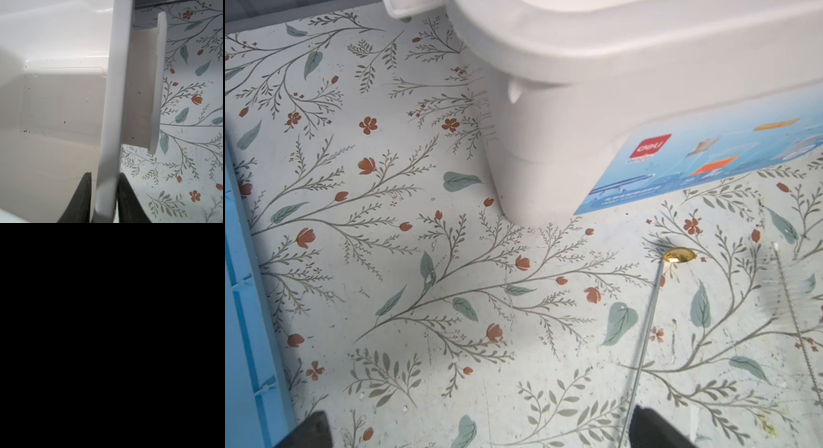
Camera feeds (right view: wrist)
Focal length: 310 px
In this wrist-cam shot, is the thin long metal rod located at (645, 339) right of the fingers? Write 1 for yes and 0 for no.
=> 1
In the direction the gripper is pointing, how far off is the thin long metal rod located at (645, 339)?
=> Approximately 10.4 centimeters.
